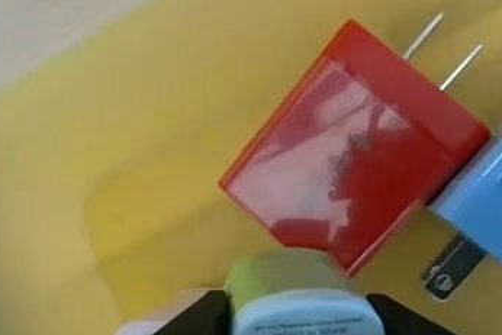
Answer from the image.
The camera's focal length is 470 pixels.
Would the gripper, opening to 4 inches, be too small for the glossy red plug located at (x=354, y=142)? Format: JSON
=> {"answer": false}
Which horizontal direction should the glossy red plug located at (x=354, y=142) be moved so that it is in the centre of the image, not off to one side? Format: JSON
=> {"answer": "left"}
